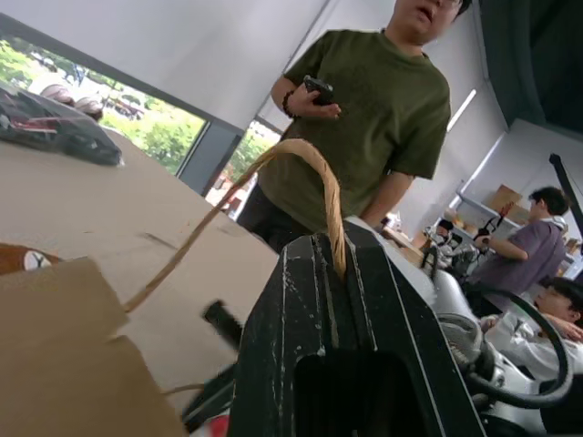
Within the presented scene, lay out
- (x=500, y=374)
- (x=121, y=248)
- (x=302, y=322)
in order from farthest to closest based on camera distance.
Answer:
(x=121, y=248) > (x=500, y=374) > (x=302, y=322)

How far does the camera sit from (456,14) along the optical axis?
0.969 meters

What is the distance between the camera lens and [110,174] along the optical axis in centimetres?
60.7

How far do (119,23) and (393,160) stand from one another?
2.641 ft

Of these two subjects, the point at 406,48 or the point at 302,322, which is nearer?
the point at 302,322

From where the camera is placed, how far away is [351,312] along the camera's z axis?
0.211 ft

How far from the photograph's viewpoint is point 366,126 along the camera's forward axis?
980mm

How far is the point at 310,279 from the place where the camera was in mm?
68

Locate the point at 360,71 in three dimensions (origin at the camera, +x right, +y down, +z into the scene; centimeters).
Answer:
(18.5, -40.2, 97.9)

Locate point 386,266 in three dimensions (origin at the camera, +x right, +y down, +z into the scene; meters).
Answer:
(0.018, 0.009, 0.070)

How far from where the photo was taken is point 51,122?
1.712 feet

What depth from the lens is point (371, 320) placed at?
0.060 m

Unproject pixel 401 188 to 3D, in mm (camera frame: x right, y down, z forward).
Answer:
(318, -86, 1052)

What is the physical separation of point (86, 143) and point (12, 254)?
0.394 meters

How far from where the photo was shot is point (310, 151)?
0.322ft

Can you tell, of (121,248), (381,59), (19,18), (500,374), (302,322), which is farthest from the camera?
(381,59)

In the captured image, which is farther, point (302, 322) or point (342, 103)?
point (342, 103)

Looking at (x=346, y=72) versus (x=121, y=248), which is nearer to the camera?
(x=121, y=248)

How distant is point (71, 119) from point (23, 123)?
0.088 metres

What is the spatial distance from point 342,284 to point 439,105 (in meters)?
1.044

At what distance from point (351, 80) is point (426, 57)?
22.0 centimetres

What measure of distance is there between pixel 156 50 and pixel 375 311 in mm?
1147

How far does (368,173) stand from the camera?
1.021m
